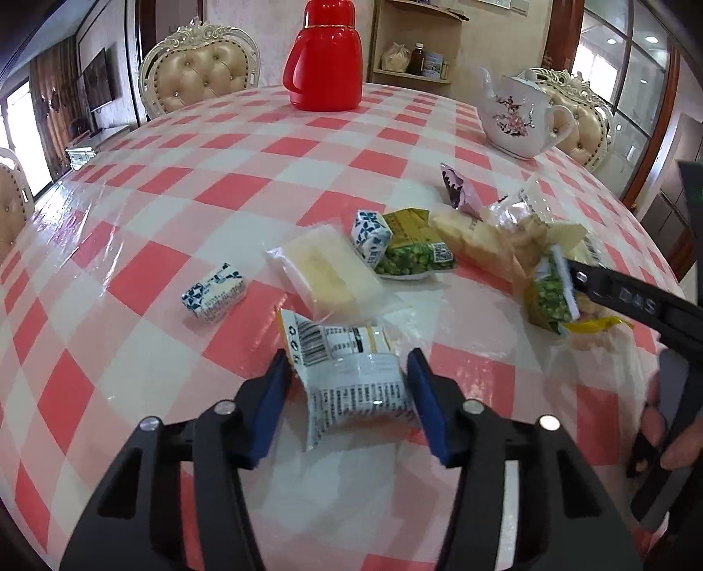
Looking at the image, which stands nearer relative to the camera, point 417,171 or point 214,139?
point 417,171

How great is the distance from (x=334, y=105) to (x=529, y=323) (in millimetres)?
448

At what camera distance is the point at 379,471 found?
97 millimetres

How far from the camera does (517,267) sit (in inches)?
6.42

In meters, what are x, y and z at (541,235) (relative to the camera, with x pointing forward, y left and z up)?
(0.137, -0.120, 0.033)

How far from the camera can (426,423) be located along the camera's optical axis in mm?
85

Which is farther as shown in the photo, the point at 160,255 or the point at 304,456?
the point at 160,255

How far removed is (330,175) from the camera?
0.245 meters

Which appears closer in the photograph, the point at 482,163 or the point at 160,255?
the point at 160,255

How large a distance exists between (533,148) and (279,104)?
18.94 inches

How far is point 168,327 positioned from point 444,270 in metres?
0.169

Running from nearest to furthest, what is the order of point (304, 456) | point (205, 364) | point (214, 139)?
point (304, 456), point (205, 364), point (214, 139)

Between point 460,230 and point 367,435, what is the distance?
144 millimetres

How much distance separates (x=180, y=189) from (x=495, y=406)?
31.5cm

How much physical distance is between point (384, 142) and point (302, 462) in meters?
0.350

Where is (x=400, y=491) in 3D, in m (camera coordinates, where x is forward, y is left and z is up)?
(0.091, -0.021, -0.087)

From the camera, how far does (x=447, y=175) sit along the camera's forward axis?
0.744 feet

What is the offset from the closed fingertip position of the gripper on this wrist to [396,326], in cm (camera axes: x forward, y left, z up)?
(1.4, -2.5, 1.4)

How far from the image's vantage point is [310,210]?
20.5 centimetres

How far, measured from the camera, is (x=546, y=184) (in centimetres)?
31.4

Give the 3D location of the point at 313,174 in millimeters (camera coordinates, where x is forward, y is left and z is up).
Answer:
(244, 36, 110)

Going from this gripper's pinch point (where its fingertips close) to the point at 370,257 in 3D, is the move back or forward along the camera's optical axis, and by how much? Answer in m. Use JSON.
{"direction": "forward", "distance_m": 0.019}

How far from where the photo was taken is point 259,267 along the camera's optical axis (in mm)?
164

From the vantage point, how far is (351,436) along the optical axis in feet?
0.349

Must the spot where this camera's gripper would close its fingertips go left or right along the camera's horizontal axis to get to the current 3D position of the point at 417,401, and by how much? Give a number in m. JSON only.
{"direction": "right", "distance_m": 0.027}

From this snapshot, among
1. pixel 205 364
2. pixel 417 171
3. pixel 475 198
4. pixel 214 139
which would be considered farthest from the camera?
pixel 214 139

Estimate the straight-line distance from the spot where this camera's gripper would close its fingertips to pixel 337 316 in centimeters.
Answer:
2.2
